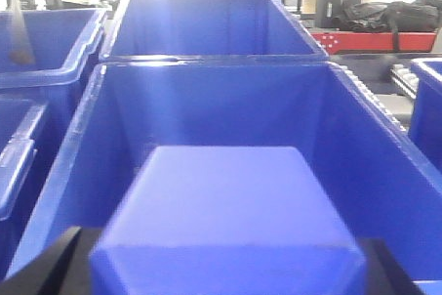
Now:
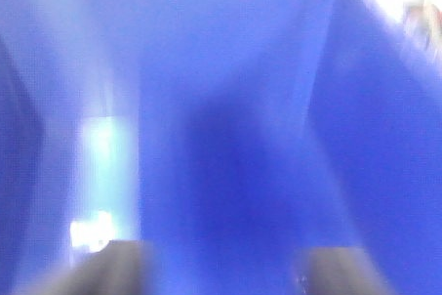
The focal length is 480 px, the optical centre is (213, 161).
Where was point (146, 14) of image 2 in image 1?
[207, 93]
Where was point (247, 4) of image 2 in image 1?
[270, 88]
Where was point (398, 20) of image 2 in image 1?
[359, 91]
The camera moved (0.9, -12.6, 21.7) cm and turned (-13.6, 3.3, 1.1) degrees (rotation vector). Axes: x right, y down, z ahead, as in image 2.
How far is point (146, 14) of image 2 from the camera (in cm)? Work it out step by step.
Match in image 1: (207, 93)
Lens distortion: small
Without the rotation = (207, 93) rotated by (13.6, -3.3, -1.1) degrees = (175, -30)
Disparity in y = -30 - 14 = -44 px
Pixels from centre = -30 - 161 = -191 px
Depth = (focal length · move down - pixels from centre · move ahead) / disparity = (480 · (-12.6) - (-191) · 21.7) / (-44) = (-6048 - (-4144.7)) / (-44) = -1903.3 / (-44) = 43.3 cm
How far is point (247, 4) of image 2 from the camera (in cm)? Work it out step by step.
Match in image 1: (270, 88)
Lens distortion: small
Without the rotation = (270, 88) rotated by (13.6, -3.3, -1.1) degrees = (242, -36)
Disparity in y = -36 - 4 = -40 px
Pixels from centre = -36 - 161 = -197 px
Depth = (focal length · move down - pixels from centre · move ahead) / disparity = (480 · (-12.6) - (-197) · 21.7) / (-40) = (-6048 - (-4274.9)) / (-40) = -1773.1 / (-40) = 44.3 cm
